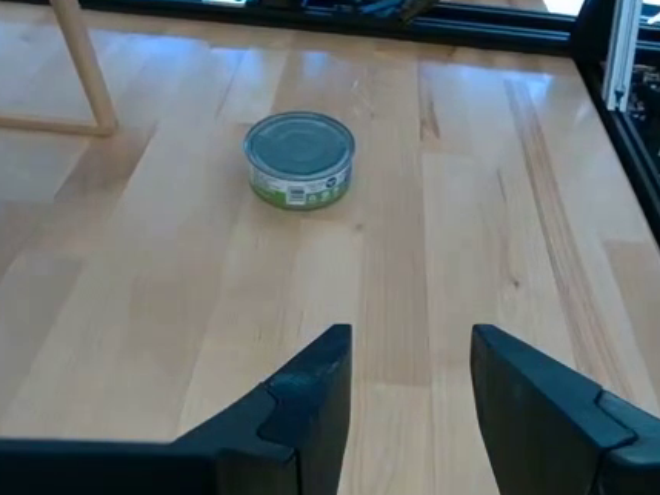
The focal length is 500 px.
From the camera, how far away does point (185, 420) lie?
0.272 metres

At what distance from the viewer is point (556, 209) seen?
39.9cm

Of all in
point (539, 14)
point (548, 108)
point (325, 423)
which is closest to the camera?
point (325, 423)

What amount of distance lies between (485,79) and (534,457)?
0.523 meters

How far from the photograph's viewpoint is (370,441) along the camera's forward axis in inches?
10.53

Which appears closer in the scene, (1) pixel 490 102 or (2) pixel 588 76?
(1) pixel 490 102

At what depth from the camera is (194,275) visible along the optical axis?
0.338 meters

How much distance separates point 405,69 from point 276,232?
10.67 inches

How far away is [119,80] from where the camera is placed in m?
0.488

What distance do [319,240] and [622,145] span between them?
0.314 m

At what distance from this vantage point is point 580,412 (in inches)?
2.51

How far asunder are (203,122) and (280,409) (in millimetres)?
421

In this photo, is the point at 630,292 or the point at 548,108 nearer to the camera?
the point at 630,292

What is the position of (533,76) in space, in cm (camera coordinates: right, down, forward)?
(22.4, -18.9, 54.2)

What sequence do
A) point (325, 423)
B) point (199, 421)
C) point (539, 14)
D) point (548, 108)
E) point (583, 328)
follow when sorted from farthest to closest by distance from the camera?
point (539, 14), point (548, 108), point (583, 328), point (199, 421), point (325, 423)

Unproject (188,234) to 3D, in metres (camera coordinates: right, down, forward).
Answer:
(-0.101, -0.009, 0.362)

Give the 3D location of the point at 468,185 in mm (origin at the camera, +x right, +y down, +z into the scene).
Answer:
(116, -52, 412)

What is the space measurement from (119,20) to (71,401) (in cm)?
45.3

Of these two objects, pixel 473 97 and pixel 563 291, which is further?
pixel 473 97

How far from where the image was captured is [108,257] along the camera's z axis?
0.345 meters

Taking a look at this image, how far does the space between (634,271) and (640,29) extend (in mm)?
370

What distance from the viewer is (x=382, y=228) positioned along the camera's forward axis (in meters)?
0.375

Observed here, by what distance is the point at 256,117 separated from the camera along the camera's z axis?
1.508 feet
